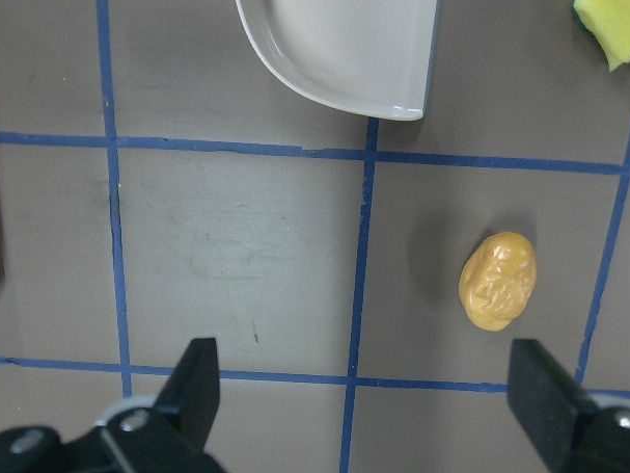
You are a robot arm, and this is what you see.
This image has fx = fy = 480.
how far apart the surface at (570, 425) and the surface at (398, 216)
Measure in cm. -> It's about 35.9 cm.
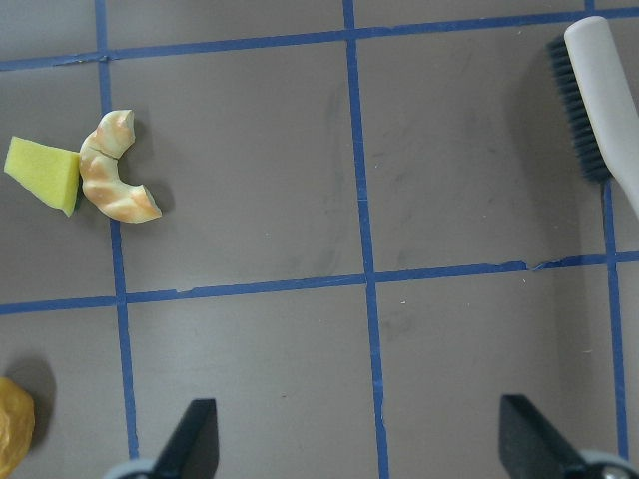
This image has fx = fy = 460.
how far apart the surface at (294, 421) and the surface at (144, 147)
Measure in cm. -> It's about 30.9 cm.
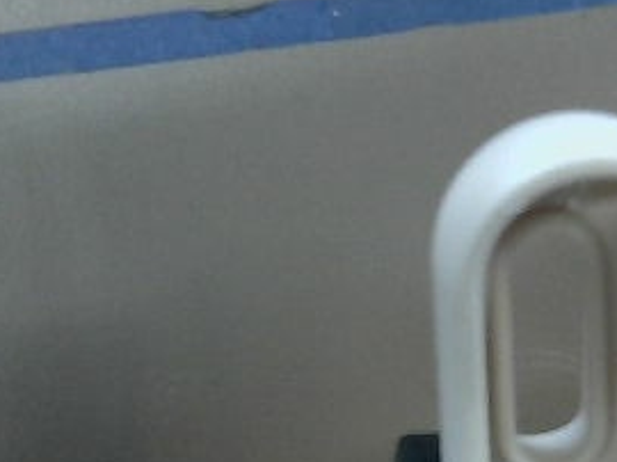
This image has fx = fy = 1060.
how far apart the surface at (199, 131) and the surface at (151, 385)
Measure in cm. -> It's about 5.5 cm.
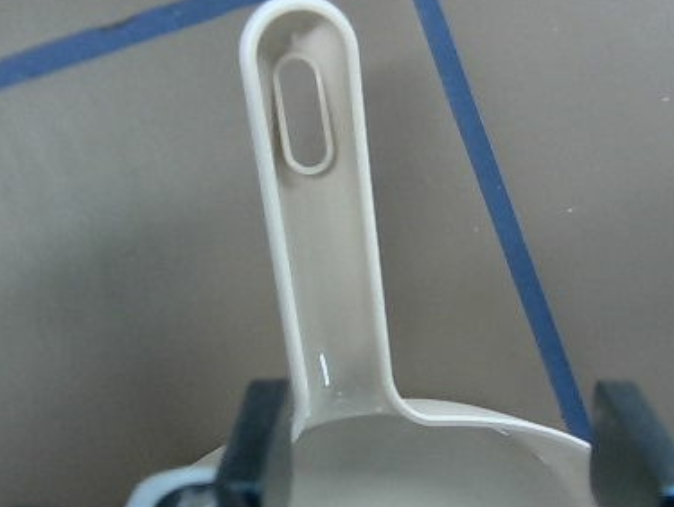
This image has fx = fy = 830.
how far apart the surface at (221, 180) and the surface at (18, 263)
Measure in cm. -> It's about 7.6 cm.
